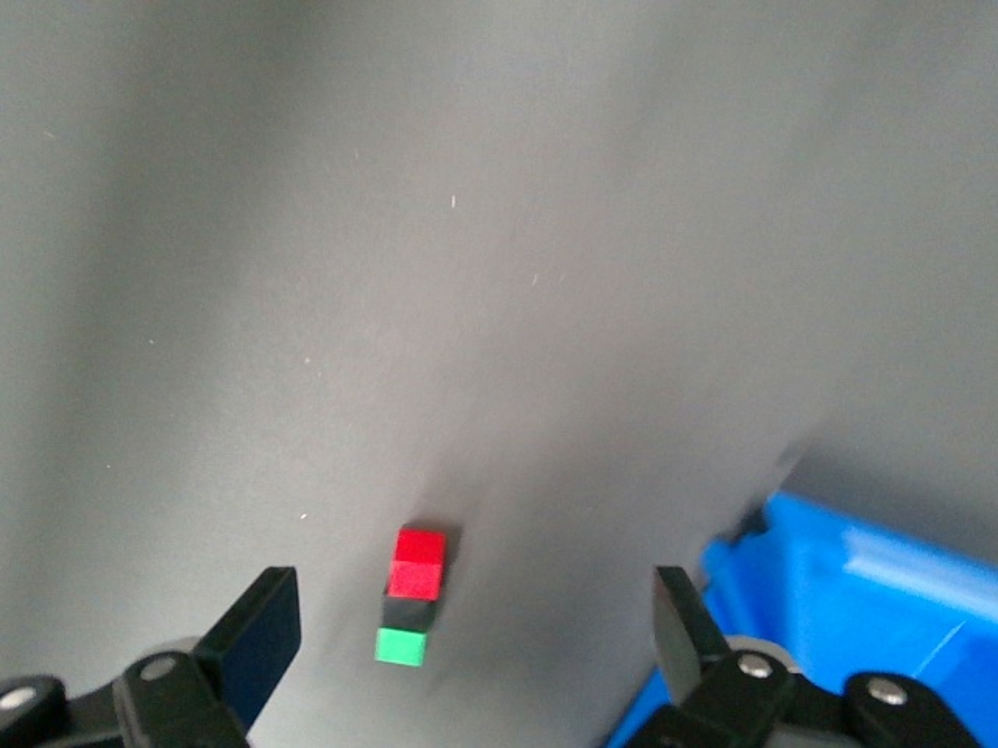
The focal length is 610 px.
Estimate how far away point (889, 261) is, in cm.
37.4
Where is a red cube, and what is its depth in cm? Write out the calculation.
Location: (417, 561)
Opposite edges: (413, 599), (422, 529)
Apparent size = √((422 - 413)² + (599 - 529)²) = 71 px
True size ≈ 4.9 cm
Distance from the camera = focal length · true size / apparent size = 610 · 4.9 / 71 = 42.1 cm
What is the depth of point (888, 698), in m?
0.093
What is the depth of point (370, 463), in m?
0.438
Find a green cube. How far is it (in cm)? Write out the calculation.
Location: (399, 647)
Opposite edges: (376, 644), (424, 650)
Apparent size = √((424 - 376)² + (650 - 644)²) = 48 px
True size ≈ 3.7 cm
Distance from the camera = focal length · true size / apparent size = 610 · 3.7 / 48 = 47.0 cm
